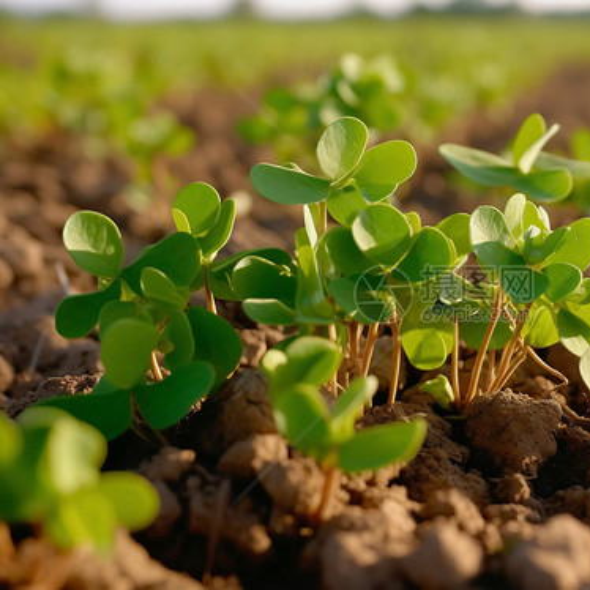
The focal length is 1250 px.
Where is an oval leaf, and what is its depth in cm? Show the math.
Location: (93, 243)
Edge pixels: (73, 215), (115, 275)
Size in the image = √((115 - 73)² + (275 - 215)²) = 73 px
Real size ≈ 1.7 cm
Distance from the camera = focal length × real size / size in the image = 1250 × 1.7 / 73 = 29.1 cm
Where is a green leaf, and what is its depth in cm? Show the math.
Location: (98, 409)
Edge pixels: (37, 403), (131, 415)
Size in the image = √((131 - 37)² + (415 - 403)²) = 95 px
Real size ≈ 2.1 cm
Distance from the camera = focal length × real size / size in the image = 1250 × 2.1 / 95 = 27.6 cm
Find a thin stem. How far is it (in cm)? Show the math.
Location: (483, 347)
Edge pixels: (466, 404), (500, 289)
Size in the image = √((500 - 466)² + (404 - 289)²) = 120 px
Real size ≈ 3.1 cm
Distance from the camera = focal length × real size / size in the image = 1250 × 3.1 / 120 = 32.3 cm
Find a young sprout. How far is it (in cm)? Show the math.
Location: (144, 328)
Edge pixels: (106, 216), (164, 428)
Size in the image = √((164 - 106)² + (428 - 216)²) = 220 px
Real size ≈ 5.1 cm
Distance from the camera = focal length × real size / size in the image = 1250 × 5.1 / 220 = 29.0 cm
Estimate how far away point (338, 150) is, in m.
0.304
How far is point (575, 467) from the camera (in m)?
0.312
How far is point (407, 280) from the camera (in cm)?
29.1
